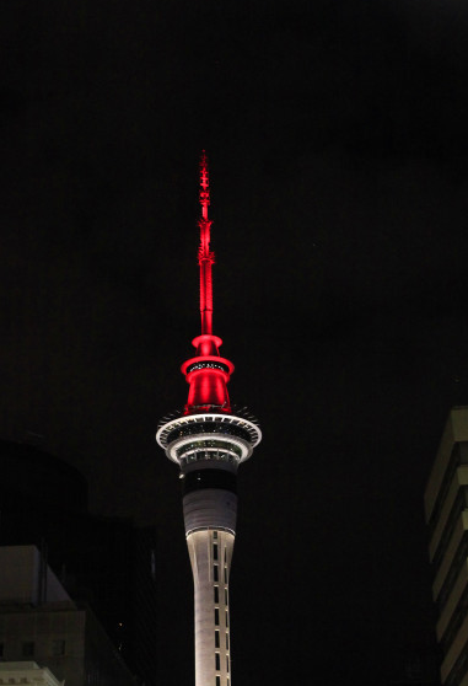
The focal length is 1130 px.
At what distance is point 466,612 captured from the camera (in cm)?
7459

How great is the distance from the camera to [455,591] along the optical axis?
7788cm

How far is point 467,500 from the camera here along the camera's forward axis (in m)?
74.5

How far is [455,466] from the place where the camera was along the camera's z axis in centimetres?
7671

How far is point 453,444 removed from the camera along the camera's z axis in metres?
76.7

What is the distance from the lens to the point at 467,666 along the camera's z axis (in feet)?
245

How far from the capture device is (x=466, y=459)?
75770 millimetres
